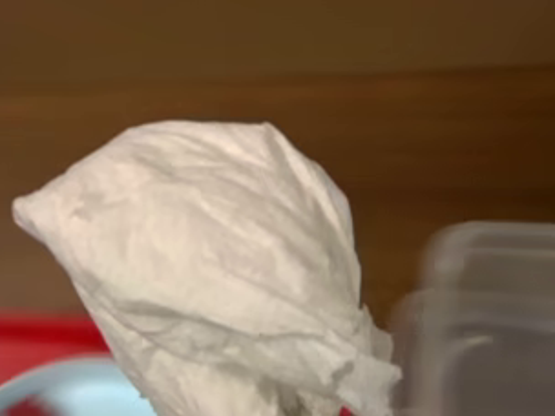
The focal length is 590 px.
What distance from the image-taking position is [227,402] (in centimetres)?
8.8

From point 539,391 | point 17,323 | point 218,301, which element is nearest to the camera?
point 218,301

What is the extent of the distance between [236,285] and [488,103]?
1.137ft

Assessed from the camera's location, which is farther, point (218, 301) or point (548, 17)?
point (548, 17)

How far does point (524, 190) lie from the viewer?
0.364 m

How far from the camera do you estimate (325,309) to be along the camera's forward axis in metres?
0.093

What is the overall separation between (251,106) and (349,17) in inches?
3.37

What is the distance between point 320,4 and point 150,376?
0.339 meters

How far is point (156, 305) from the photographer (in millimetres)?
88

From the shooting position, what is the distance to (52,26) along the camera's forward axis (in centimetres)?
42.0

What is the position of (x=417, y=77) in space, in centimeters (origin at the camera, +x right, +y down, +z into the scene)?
(9.3, -8.7, 40.9)

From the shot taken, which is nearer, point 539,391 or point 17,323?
point 539,391

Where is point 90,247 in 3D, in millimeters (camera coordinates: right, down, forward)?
(-30, 6, 92)

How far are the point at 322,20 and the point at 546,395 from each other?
0.264 m

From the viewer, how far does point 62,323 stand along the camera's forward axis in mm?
324

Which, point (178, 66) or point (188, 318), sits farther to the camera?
point (178, 66)

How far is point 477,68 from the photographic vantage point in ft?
1.347

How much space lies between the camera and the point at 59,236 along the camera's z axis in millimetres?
95

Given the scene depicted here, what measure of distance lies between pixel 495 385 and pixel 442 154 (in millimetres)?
147

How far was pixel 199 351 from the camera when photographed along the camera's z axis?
9.1 cm

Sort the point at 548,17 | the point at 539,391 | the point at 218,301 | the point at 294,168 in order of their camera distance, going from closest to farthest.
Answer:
the point at 218,301, the point at 294,168, the point at 539,391, the point at 548,17

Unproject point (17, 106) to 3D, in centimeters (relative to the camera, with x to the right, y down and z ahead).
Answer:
(-18.4, -7.1, 41.7)
